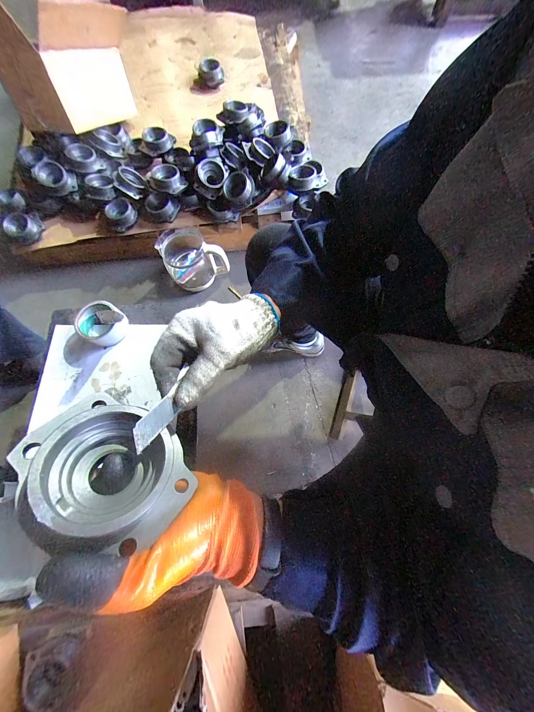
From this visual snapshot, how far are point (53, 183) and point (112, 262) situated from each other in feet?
0.920

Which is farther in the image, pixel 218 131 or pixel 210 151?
pixel 218 131

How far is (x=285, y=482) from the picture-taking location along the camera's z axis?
2.378ft

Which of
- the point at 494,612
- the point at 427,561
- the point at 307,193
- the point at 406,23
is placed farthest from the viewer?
the point at 406,23

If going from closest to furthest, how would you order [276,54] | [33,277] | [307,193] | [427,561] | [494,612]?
[494,612]
[427,561]
[307,193]
[33,277]
[276,54]

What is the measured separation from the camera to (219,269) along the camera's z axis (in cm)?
89.9

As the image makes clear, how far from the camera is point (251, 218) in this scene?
88.0 centimetres

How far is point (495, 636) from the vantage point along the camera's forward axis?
0.178 m

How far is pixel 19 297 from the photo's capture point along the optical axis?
0.935m

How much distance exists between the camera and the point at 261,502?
0.744ft

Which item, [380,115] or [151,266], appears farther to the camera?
[380,115]

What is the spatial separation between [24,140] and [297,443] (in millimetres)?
1521

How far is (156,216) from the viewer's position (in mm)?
860

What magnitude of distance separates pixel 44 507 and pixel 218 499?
4.44 inches

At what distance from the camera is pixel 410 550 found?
0.847 feet

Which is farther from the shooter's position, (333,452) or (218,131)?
(218,131)

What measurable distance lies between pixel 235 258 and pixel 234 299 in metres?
0.194

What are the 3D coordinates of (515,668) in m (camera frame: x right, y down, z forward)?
(0.161, 0.201, 0.160)

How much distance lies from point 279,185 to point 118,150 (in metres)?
0.645

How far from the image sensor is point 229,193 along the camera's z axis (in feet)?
2.599

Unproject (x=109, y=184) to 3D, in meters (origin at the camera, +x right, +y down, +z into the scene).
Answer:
(-0.525, -0.571, 0.828)

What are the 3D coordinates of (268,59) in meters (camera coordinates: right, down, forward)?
(0.009, -1.434, 1.199)

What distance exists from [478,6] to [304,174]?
166.8 cm
